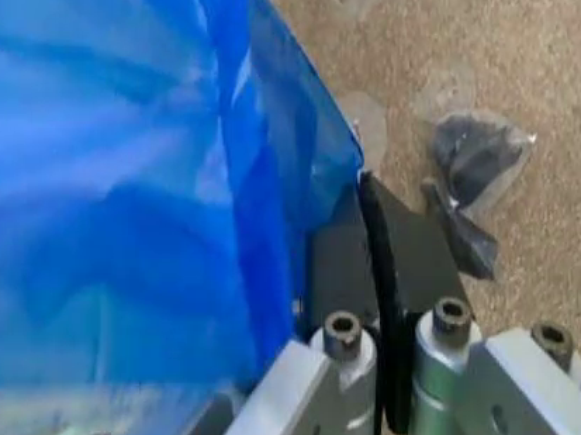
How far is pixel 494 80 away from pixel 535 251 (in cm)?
10.9

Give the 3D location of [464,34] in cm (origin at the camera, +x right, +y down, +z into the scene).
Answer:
(14.9, -11.7, 37.9)

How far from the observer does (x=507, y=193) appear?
334 millimetres

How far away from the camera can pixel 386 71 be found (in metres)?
0.41

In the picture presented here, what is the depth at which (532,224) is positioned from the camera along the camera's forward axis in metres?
0.32

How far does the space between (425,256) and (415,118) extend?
0.962 feet

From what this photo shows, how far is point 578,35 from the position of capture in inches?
13.17

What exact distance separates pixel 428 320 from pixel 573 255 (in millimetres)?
273

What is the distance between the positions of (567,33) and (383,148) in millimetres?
158

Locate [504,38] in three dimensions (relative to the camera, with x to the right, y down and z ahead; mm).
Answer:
(176, -110, 362)

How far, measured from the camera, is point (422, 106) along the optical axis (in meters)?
0.38

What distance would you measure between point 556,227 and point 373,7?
0.22 m

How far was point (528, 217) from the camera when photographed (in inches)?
12.78

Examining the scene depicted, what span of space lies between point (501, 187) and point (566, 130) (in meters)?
0.06

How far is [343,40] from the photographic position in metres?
0.44

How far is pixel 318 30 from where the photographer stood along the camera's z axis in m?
0.46

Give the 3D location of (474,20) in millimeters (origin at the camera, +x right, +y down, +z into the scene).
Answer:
(157, -126, 378)

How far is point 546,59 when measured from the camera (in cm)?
34.2
